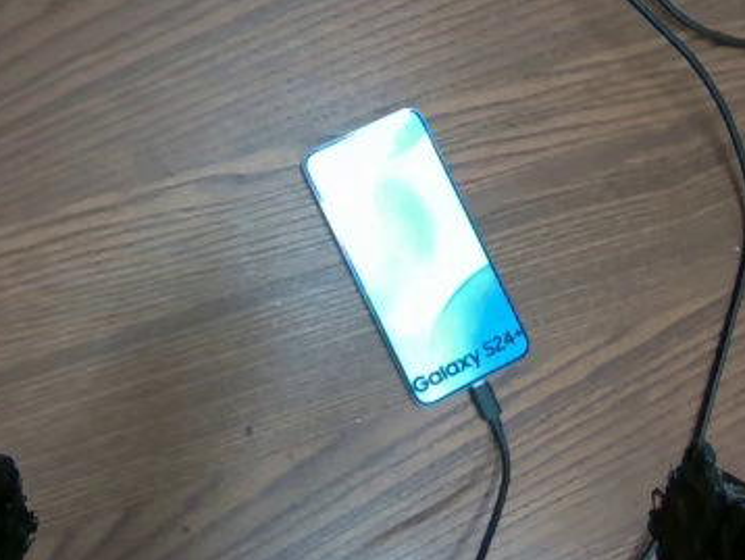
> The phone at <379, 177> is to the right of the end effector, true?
yep
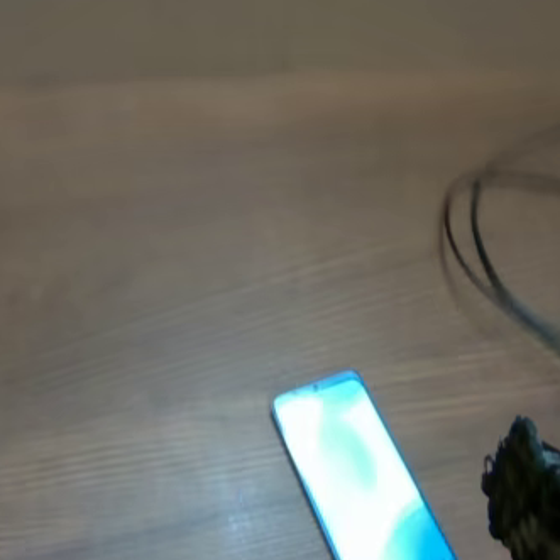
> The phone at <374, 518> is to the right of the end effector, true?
yep
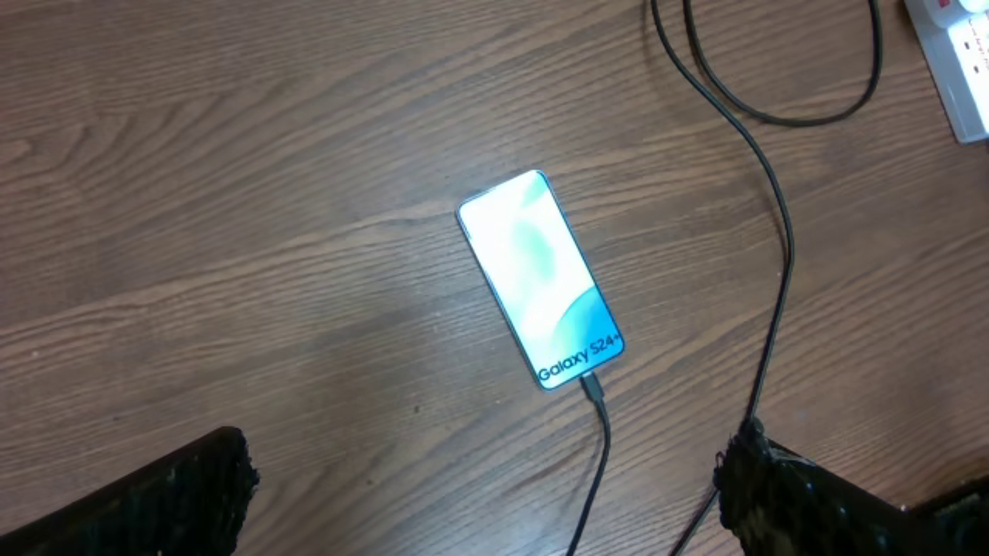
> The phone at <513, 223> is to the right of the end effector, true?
yep
